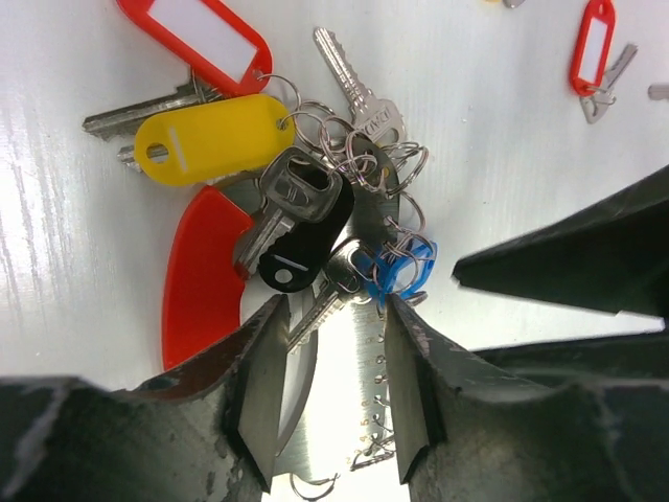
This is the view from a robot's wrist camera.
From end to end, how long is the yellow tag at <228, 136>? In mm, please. I make the yellow tag at <228, 136> about 48 mm.
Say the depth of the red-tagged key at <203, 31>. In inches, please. Depth: 4.7 in.
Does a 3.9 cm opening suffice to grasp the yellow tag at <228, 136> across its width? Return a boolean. true
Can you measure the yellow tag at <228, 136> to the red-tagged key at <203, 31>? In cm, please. Around 3.2 cm, point to point.
